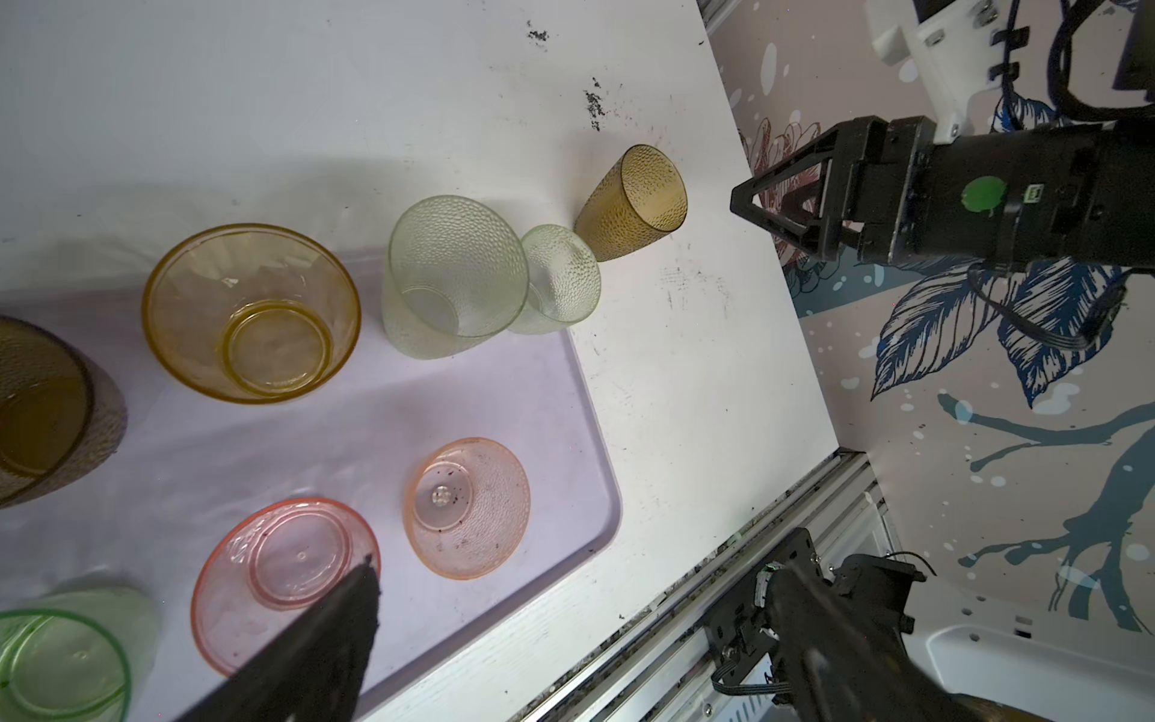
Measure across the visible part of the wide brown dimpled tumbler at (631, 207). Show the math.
Actual span ~ 6.7 cm
Opposite edges: (606, 175), (657, 239)
Apparent span = sqrt((657 - 606)**2 + (239 - 175)**2) = 82 px
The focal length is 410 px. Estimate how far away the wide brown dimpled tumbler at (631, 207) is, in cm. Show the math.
Depth = focal length * actual span / apparent span = 410 * 6.7 / 82 = 33.5 cm
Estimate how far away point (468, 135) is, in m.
0.38
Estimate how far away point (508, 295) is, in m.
0.26
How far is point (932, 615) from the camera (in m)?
0.32
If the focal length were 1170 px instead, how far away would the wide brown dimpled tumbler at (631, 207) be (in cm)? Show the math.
Depth = focal length * actual span / apparent span = 1170 * 6.7 / 82 = 95.6 cm
